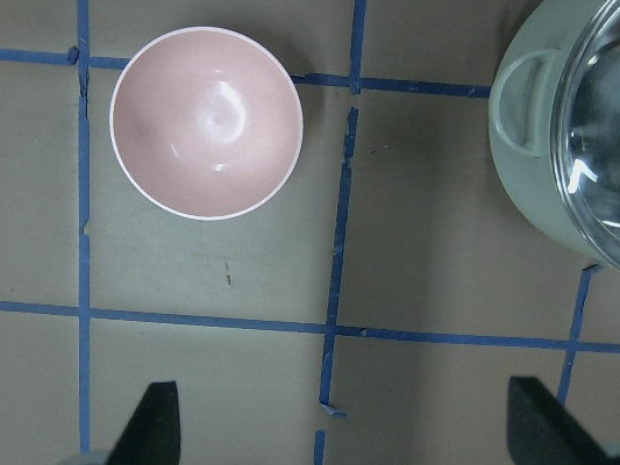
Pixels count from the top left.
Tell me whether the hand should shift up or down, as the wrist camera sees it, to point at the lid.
up

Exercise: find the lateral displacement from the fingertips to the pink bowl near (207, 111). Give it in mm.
left by 92

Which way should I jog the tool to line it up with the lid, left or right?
right

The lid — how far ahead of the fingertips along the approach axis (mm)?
287

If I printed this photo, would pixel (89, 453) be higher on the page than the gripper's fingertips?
no

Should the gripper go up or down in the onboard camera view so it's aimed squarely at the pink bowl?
up

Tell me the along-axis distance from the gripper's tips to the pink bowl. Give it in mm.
325

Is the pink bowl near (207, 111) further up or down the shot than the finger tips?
up

